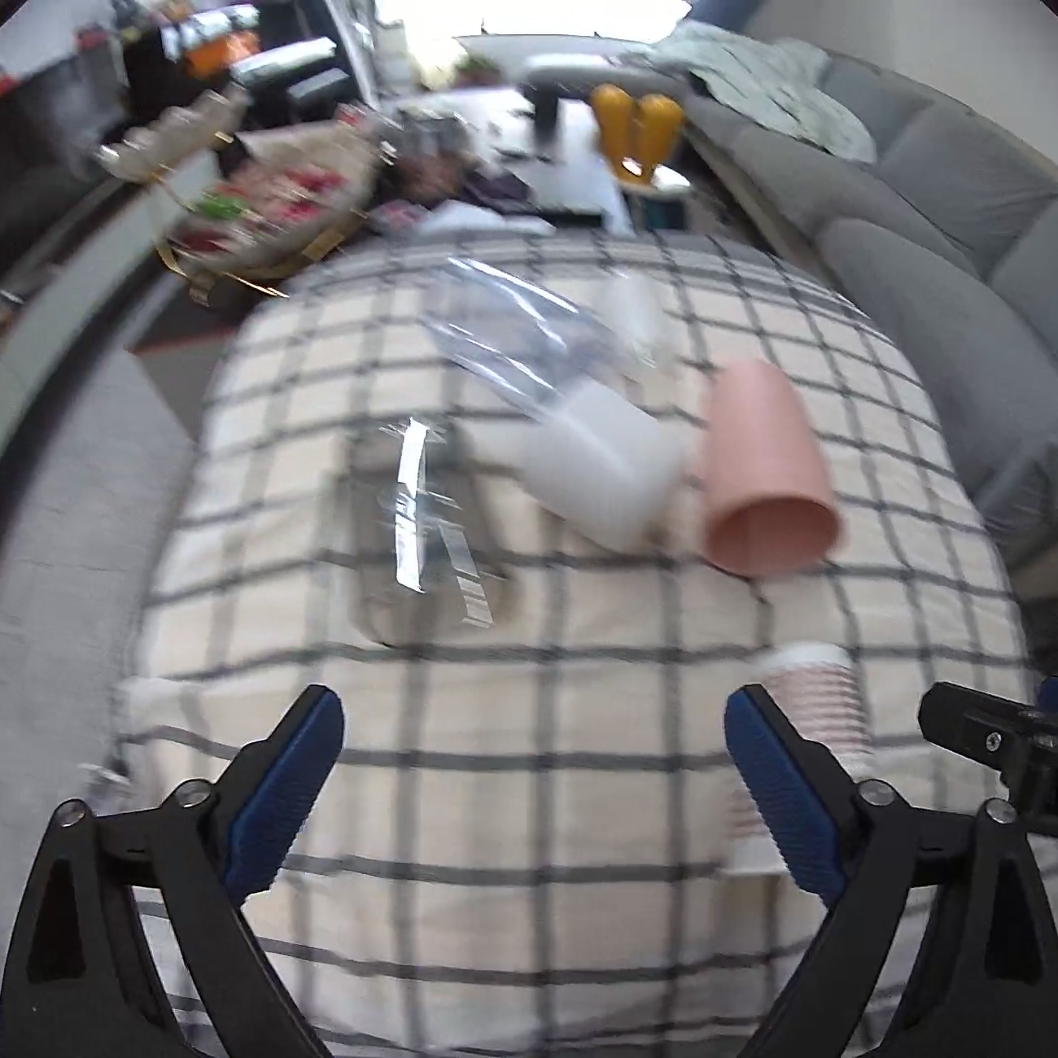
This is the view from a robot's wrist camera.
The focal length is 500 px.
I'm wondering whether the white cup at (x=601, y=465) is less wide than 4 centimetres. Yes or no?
No

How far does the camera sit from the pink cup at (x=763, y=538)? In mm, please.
244 millimetres

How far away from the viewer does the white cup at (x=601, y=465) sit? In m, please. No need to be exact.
0.21 metres

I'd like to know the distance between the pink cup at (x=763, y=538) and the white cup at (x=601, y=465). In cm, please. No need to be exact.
10 centimetres

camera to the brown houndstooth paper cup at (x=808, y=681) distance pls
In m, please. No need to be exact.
0.18 metres

